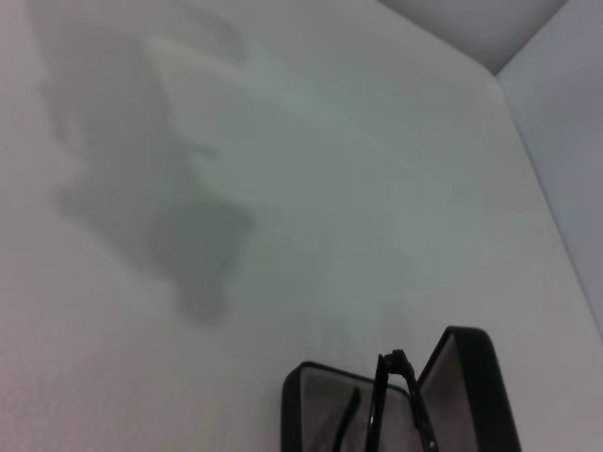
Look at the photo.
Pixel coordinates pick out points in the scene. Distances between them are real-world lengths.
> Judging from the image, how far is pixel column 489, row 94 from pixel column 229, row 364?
My estimate is 47.3 centimetres.
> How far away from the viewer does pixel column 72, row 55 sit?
The camera is 29.6 centimetres from pixel column 72, row 55.
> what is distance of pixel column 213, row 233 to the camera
Approximately 28.1 centimetres.
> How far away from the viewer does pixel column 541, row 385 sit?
Close to 36.2 centimetres.
